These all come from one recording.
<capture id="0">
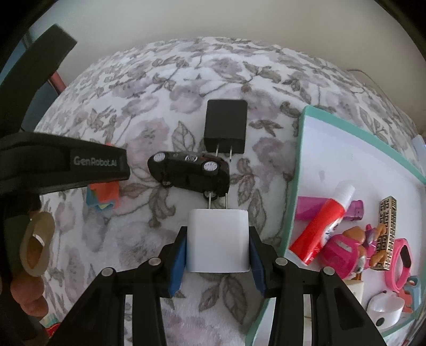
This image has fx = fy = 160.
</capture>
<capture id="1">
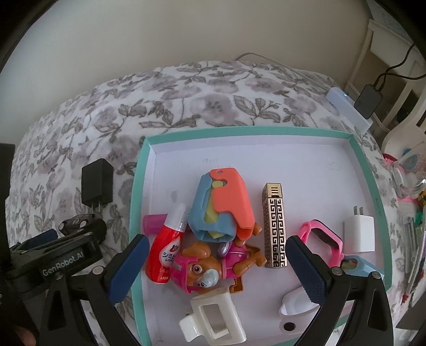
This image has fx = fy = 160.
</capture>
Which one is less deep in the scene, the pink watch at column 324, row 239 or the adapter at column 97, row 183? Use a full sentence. Comparing the pink watch at column 324, row 239 and the adapter at column 97, row 183, the smaller distance from the camera belongs to the pink watch.
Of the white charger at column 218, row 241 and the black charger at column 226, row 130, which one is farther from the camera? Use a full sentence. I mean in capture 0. As for the black charger at column 226, row 130 and the white charger at column 218, row 241, the farther away is the black charger.
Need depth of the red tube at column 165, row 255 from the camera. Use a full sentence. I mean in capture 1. The distance from the camera to the red tube at column 165, row 255 is 124 mm.
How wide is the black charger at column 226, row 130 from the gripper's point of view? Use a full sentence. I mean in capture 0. The true width of the black charger at column 226, row 130 is 38 mm.
